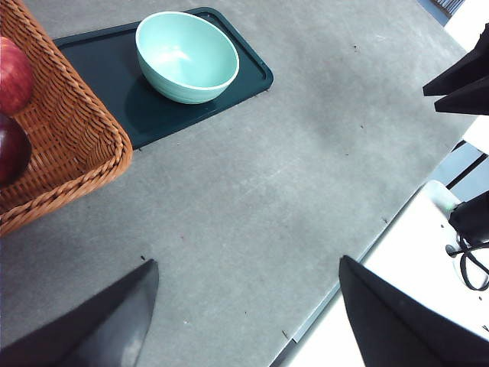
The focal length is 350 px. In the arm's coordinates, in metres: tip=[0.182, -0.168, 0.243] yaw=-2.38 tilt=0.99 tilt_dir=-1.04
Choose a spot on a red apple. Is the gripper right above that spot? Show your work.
Red apple: at (16, 70)
Spot straight below the gripper: (167, 358)
Offset right in the picture ≈ -0.166 m
Offset up in the picture ≈ 0.203 m
Picture right, in the arm's axes = (cos(yaw), sin(yaw)) = (cos(-2.38), sin(-2.38)) = (-0.724, -0.690)
Picture up, in the arm's axes = (-sin(yaw), cos(yaw)) = (0.690, -0.724)
Move = offset right × picture right + offset up × picture up = -0.166 × (-0.724, -0.690) + 0.203 × (0.690, -0.724) = (0.260, -0.032) m
Goal = tip + move = (0.182, -0.168) + (0.260, -0.032) = (0.442, -0.200) m
Distance to move = √(0.260² + (-0.032)²) = 0.262 m
Lined up (within 0.02 m)? 0.262 ≥ 0.02, so no
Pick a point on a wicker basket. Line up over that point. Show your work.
Wicker basket: at (82, 149)
Spot straight below the gripper: (167, 358)
Offset right in the picture ≈ -0.109 m
Offset up in the picture ≈ 0.172 m
Picture right, in the arm's axes = (cos(yaw), sin(yaw)) = (cos(-2.38), sin(-2.38)) = (-0.724, -0.690)
Picture up, in the arm's axes = (-sin(yaw), cos(yaw)) = (0.690, -0.724)
Move = offset right × picture right + offset up × picture up = -0.109 × (-0.724, -0.690) + 0.172 × (0.690, -0.724) = (0.198, -0.049) m
Goal = tip + move = (0.182, -0.168) + (0.198, -0.049) = (0.380, -0.217) m
Distance to move = √(0.198² + (-0.049)²) = 0.204 m
Lined up before the move (within 0.02 m)? 0.204 ≥ 0.02, so no
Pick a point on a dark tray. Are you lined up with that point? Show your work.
Dark tray: at (102, 56)
Spot straight below the gripper: (167, 358)
Offset right in the picture ≈ -0.124 m
Offset up in the picture ≈ 0.322 m
Picture right, in the arm's axes = (cos(yaw), sin(yaw)) = (cos(-2.38), sin(-2.38)) = (-0.724, -0.690)
Picture up, in the arm's axes = (-sin(yaw), cos(yaw)) = (0.690, -0.724)
Move = offset right × picture right + offset up × picture up = -0.124 × (-0.724, -0.690) + 0.322 × (0.690, -0.724) = (0.312, -0.148) m
Goal = tip + move = (0.182, -0.168) + (0.312, -0.148) = (0.494, -0.316) m
Distance to move = √(0.312² + (-0.148)²) = 0.345 m
Lined up (within 0.02 m)? 0.345 ≥ 0.02, so no
